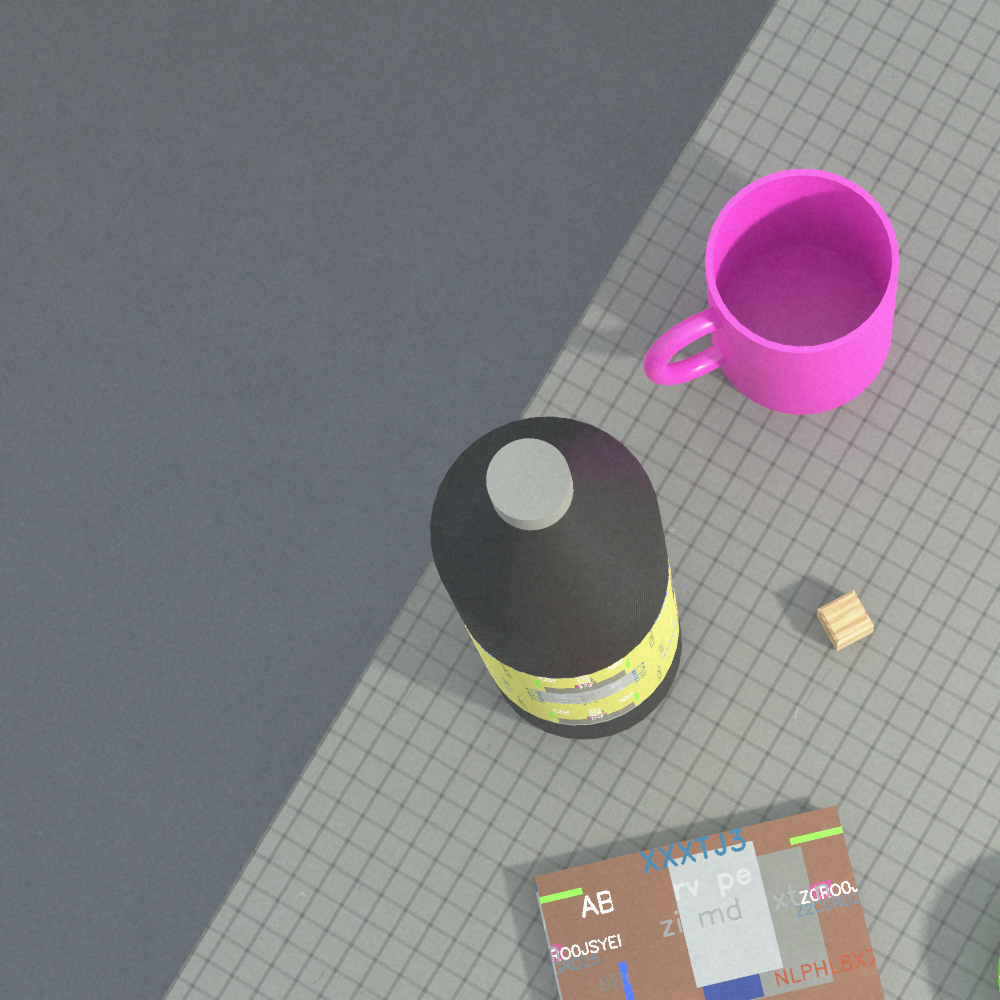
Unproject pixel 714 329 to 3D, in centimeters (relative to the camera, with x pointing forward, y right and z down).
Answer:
(135.5, 9.3, -7.4)

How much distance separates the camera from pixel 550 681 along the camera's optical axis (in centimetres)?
126.0

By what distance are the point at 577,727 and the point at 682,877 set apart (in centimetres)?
8.1

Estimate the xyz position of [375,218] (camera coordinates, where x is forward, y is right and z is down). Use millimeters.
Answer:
(2367, -94, -213)

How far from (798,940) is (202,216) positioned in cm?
115.2

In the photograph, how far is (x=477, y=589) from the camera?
1169 mm

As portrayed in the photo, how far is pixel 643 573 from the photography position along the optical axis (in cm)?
117.7

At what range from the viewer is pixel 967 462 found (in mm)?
1417

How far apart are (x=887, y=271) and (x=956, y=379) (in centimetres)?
7.7

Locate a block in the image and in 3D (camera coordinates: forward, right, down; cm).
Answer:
[845, 620], at (138.6, 15.3, 5.3)

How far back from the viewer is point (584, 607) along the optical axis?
3.826ft

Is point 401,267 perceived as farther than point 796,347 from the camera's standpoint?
Yes

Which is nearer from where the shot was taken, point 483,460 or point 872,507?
point 483,460

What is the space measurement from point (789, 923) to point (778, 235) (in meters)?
0.311

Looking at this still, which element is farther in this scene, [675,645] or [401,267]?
[401,267]

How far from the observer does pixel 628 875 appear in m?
1.376

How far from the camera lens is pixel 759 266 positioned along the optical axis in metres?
1.443

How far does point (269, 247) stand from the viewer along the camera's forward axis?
7.773ft
